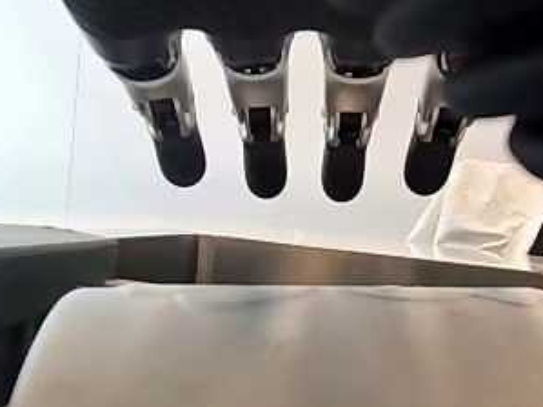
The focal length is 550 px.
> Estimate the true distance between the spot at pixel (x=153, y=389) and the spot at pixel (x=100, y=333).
The real-world distance between the spot at pixel (x=153, y=389) and the spot at pixel (x=100, y=333) is approximately 1.5cm.
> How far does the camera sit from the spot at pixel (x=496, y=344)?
Relative to the camera, the spot at pixel (x=496, y=344) sits at a depth of 9.8cm.
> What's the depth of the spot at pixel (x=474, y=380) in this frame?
In camera coordinates, the spot at pixel (x=474, y=380) has a depth of 9.0cm.
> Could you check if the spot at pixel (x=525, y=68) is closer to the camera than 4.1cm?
No
